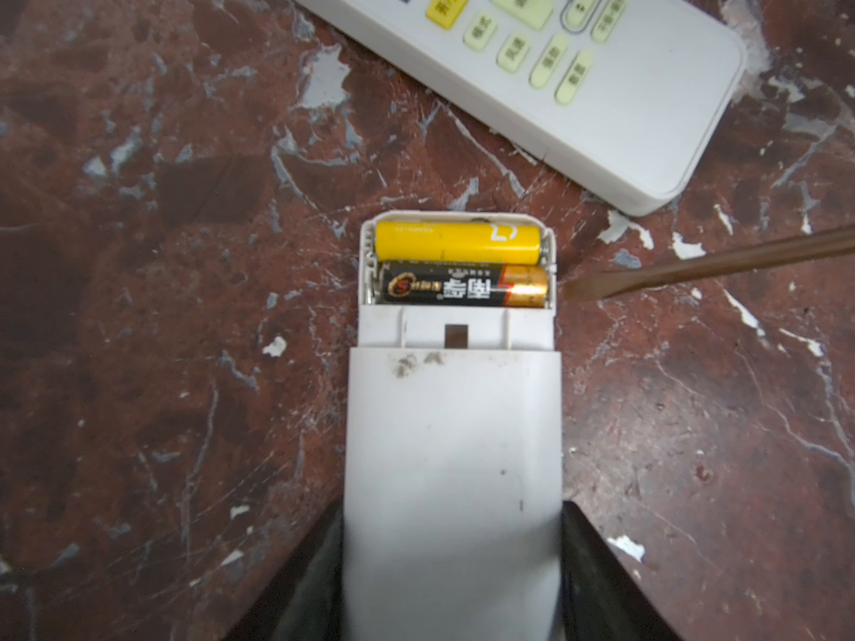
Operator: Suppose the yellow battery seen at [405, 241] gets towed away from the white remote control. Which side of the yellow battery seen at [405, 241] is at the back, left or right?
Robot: Right.
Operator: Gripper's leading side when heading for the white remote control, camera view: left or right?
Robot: Right.
